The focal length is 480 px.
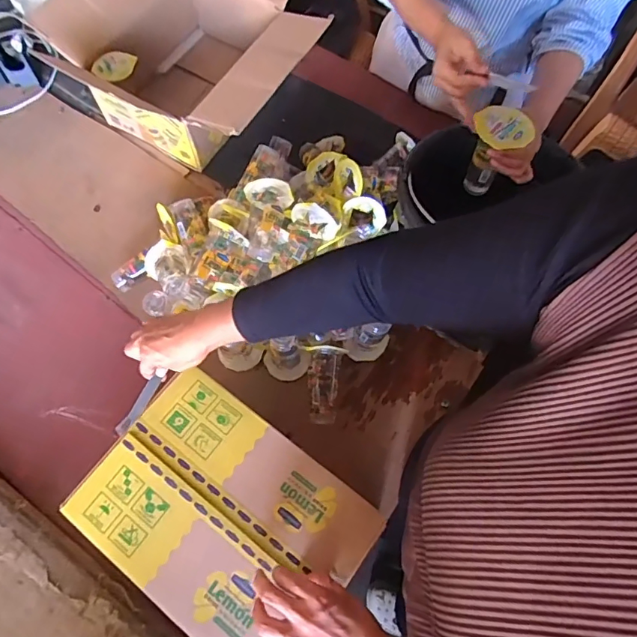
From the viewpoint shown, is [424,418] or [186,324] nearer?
[186,324]

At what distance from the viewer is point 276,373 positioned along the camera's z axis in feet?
2.607

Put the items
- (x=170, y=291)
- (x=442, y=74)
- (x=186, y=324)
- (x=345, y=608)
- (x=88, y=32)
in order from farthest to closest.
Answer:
(x=88, y=32) > (x=170, y=291) > (x=442, y=74) > (x=186, y=324) > (x=345, y=608)

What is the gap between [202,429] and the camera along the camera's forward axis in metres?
0.630

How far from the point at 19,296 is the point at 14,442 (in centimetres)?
26.1

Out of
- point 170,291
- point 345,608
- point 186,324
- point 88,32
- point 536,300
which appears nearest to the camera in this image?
point 536,300

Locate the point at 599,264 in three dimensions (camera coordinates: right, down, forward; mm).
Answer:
(140, -27, 237)

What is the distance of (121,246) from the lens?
2.924ft

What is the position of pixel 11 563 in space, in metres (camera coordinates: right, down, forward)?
(-0.417, 0.334, 0.647)

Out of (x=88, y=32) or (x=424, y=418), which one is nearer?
(x=424, y=418)

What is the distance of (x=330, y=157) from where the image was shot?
80.8 centimetres

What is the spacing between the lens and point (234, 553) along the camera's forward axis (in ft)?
1.862

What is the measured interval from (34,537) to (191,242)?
0.486m

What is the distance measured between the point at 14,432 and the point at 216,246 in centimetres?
43.6

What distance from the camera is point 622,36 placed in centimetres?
157.1

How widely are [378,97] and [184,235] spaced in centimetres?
56.0

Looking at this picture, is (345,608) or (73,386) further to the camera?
(73,386)

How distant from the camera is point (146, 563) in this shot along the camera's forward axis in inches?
22.32

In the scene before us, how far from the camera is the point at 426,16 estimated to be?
26.02 inches

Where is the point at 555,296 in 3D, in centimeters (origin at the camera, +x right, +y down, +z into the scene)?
(13.0, -1.2, 26.0)

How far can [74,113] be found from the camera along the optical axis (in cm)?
101.1

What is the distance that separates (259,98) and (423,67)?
1.126ft

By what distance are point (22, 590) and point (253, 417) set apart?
38.6 centimetres
